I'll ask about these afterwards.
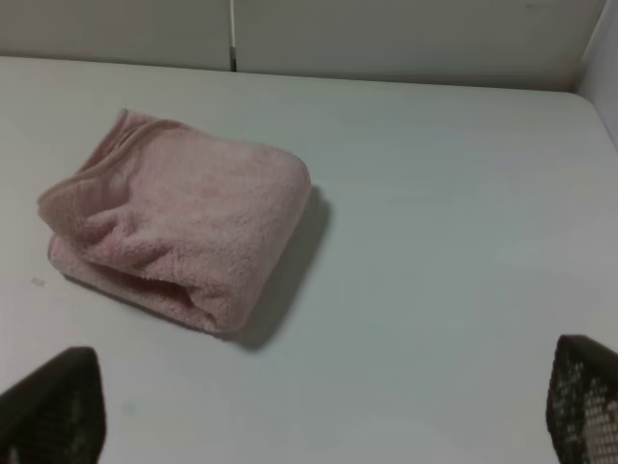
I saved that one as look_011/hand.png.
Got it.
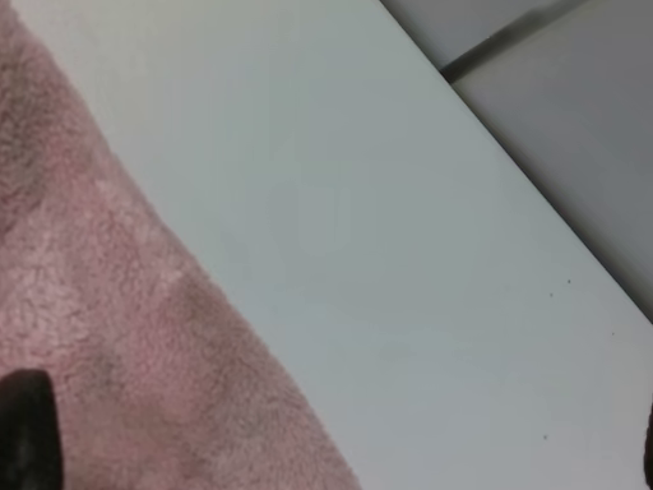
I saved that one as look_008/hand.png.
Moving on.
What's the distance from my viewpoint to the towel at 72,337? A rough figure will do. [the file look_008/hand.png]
19 centimetres

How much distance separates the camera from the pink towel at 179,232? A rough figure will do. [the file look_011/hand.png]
42 centimetres

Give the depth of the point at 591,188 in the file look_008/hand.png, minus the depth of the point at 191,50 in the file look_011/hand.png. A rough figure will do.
-40 centimetres

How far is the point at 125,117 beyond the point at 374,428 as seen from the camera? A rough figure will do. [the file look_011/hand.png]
11 centimetres

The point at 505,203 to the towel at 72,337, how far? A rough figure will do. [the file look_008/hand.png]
16 centimetres

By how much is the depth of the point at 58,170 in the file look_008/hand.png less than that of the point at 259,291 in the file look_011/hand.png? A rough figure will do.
24 centimetres

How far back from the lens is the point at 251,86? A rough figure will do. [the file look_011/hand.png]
65 centimetres

